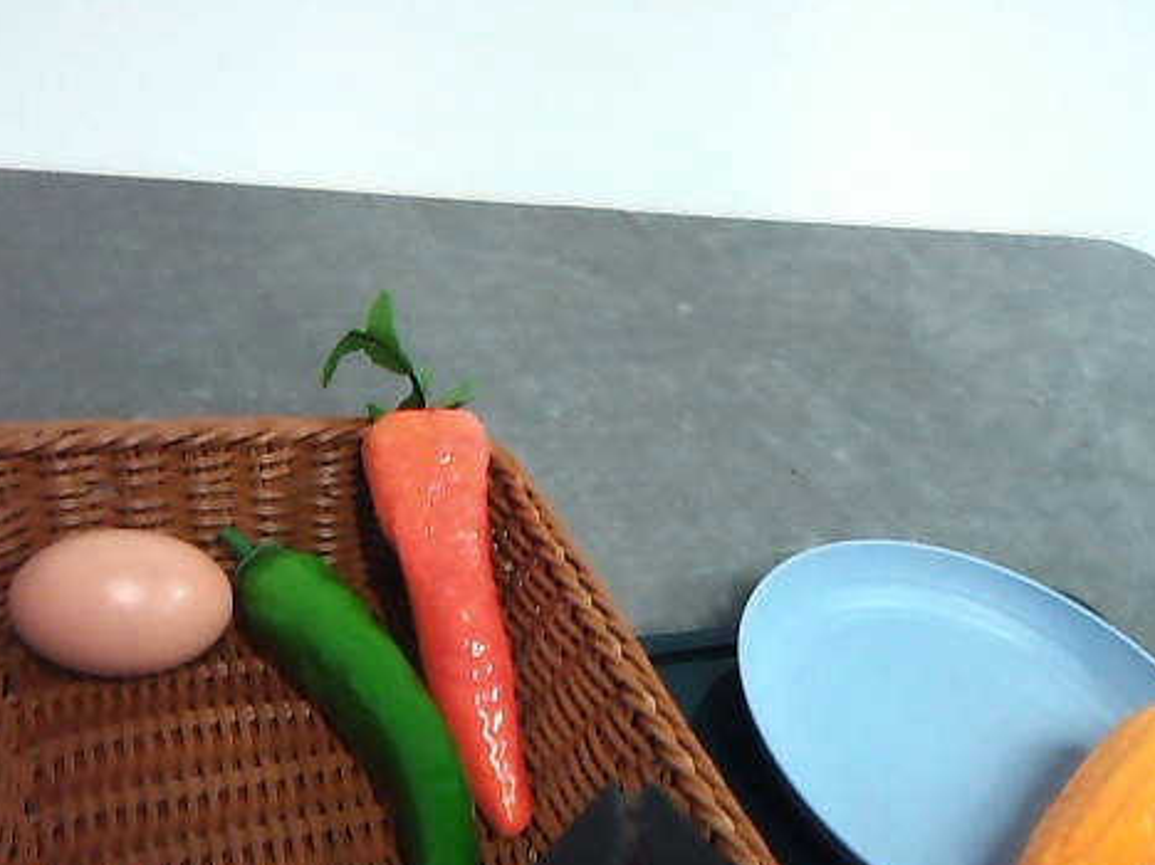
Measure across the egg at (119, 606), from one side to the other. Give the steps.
Physical size ~ 4.2 cm
Edges: (119, 530), (119, 675)
Size in the image = 675 - 530 = 145 px
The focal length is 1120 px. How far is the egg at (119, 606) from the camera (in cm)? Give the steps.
Depth = focal length * physical size / size in the image = 1120 * 4.2 / 145 = 32.4 cm
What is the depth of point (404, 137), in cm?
67.7
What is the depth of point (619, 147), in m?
0.746
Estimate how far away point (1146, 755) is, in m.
0.401
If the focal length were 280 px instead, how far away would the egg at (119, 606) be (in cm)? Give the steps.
Depth = focal length * physical size / size in the image = 280 * 4.2 / 145 = 8.1 cm
